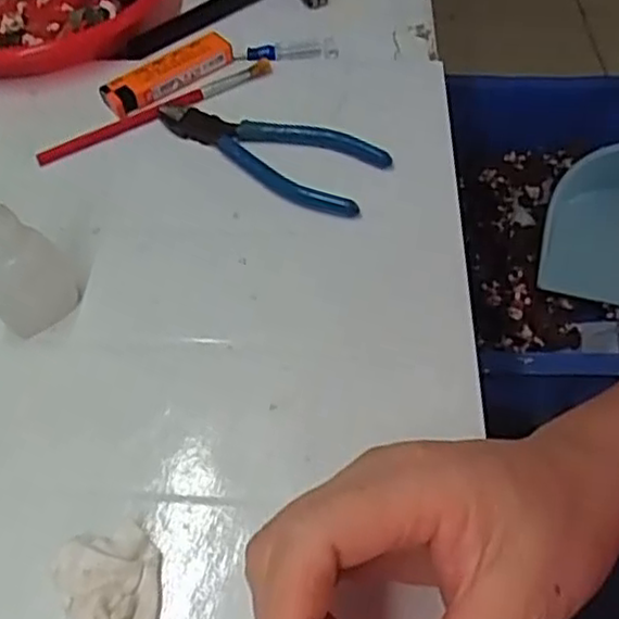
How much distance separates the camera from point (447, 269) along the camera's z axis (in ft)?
1.153

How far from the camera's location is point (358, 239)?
0.363 m

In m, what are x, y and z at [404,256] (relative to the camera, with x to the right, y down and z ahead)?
(0.045, -0.025, 0.357)

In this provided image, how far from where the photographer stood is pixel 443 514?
21.4 centimetres

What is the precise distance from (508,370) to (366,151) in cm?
32.9

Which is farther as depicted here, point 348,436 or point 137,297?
point 137,297

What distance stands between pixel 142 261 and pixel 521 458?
20.1cm

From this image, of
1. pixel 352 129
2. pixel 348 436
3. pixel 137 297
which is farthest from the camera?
pixel 352 129

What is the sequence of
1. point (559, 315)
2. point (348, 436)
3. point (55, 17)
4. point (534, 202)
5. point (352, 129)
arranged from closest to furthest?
point (348, 436) → point (352, 129) → point (55, 17) → point (559, 315) → point (534, 202)

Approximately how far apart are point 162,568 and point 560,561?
0.137 metres

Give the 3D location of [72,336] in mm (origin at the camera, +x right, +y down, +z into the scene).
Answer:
(-106, 12, 334)

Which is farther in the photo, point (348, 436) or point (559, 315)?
point (559, 315)

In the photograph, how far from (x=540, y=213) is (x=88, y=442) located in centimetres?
68.2

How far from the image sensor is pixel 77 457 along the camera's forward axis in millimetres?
305

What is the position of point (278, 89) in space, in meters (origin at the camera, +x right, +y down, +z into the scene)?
(-0.018, -0.126, 0.421)

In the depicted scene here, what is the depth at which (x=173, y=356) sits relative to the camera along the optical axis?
0.329 meters

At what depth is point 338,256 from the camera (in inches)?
14.06

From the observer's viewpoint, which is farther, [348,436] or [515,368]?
[515,368]

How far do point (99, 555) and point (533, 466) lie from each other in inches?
5.97

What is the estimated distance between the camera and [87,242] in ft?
1.192

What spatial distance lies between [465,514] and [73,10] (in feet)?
1.275

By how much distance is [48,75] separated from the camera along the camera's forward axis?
0.426 meters

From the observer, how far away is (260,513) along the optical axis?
29.0cm
